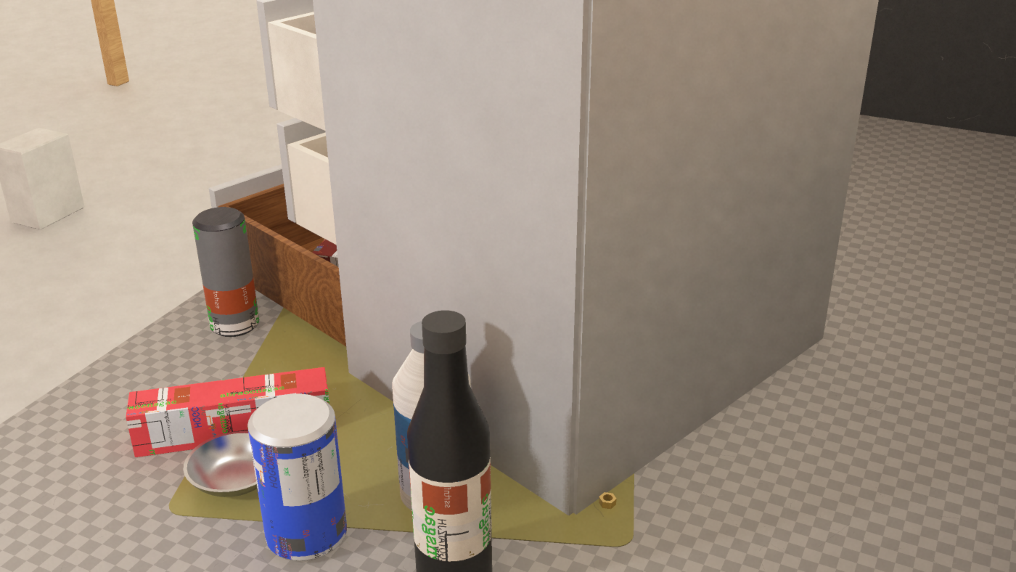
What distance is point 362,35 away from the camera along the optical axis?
2.809 feet

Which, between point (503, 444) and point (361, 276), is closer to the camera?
point (503, 444)

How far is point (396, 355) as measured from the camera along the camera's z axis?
3.263ft

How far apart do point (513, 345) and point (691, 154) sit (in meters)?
0.208

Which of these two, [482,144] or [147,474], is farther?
[147,474]

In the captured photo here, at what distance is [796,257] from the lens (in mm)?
1013

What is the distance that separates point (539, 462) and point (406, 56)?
35.2cm

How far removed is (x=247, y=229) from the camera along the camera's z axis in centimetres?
116.5

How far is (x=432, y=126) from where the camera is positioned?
832mm

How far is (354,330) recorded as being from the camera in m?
1.036

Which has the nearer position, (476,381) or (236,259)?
(476,381)

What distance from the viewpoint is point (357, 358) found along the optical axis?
1.051 meters

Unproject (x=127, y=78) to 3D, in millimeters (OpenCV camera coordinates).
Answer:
(-1412, -768, 3898)

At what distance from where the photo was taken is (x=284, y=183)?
1.066 meters

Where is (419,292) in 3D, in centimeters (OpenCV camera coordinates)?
(-7.9, 0.6, 93.0)

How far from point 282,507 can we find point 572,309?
27.0 cm

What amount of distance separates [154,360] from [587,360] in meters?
0.516
